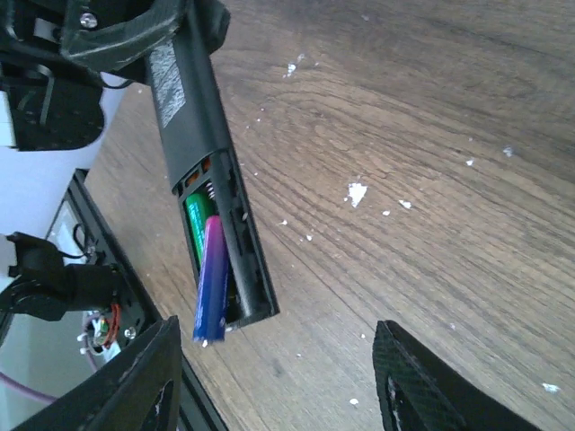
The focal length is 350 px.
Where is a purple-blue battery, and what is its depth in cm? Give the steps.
Position in the image: (212, 285)
Endpoints: (208, 342), (219, 217)
Apparent size = √((219 - 208)² + (342 - 217)²) = 125 px
Real size ≈ 4.2 cm
Depth = focal length × real size / apparent size = 350 × 4.2 / 125 = 11.8 cm
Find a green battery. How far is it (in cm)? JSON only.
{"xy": [199, 204], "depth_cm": 13.4}
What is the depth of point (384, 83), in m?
0.296
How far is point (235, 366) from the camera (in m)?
0.344
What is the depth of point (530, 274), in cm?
21.1
